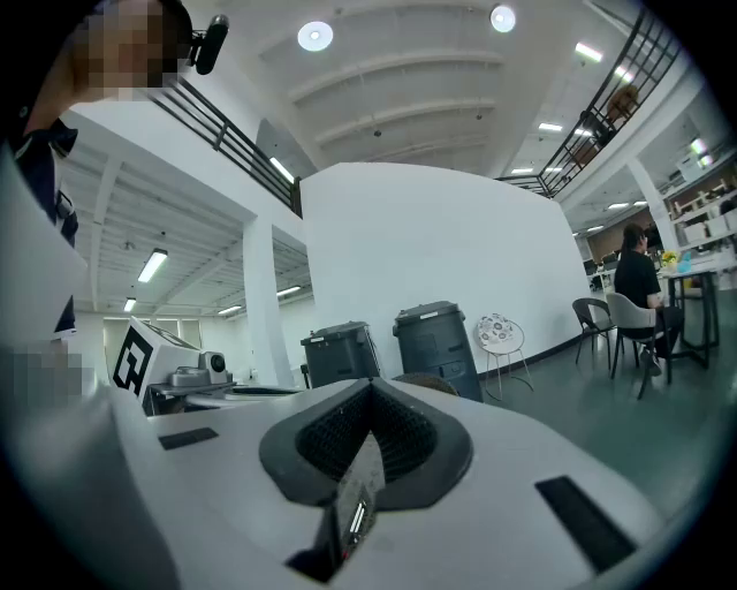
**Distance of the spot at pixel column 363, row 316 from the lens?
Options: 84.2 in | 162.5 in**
84.2 in

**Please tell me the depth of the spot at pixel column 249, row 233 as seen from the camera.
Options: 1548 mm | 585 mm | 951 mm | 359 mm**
1548 mm

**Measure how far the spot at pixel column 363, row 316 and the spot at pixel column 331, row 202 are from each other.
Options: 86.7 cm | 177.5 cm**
177.5 cm

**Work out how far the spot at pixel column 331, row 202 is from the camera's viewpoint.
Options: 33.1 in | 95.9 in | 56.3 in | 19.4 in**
95.9 in

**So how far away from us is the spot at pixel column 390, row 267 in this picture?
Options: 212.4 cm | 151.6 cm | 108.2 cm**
212.4 cm

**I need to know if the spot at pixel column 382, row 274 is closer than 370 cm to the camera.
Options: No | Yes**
Yes

